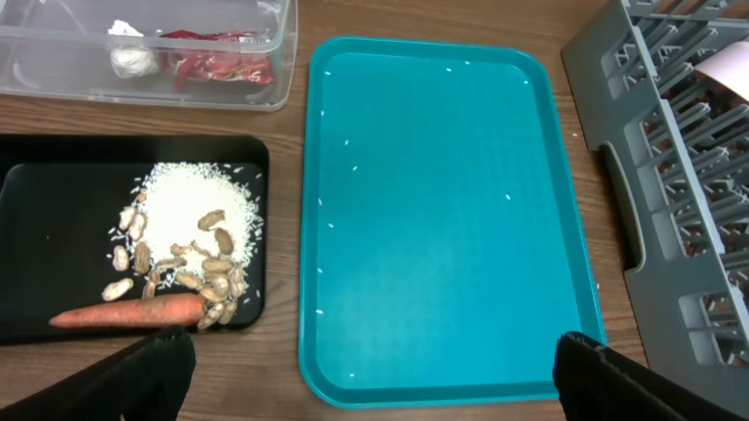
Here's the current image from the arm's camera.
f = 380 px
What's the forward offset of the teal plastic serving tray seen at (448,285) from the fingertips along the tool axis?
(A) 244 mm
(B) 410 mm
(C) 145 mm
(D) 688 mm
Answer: A
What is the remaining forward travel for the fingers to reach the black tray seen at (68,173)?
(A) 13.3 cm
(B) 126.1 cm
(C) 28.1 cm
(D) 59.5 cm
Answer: C
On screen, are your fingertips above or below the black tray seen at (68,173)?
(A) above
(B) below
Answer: B
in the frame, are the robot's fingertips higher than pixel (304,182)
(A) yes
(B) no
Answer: B
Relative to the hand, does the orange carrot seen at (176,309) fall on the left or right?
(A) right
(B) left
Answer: B
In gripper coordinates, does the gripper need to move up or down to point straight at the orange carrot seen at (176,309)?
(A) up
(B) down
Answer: B
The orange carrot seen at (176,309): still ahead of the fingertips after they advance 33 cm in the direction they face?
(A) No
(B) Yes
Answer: A
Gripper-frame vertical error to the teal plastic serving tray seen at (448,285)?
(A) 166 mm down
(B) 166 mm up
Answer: A
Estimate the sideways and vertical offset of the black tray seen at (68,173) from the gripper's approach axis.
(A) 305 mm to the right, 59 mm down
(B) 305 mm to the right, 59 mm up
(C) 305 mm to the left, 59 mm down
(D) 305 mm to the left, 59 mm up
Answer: C
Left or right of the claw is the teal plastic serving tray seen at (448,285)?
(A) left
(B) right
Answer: B
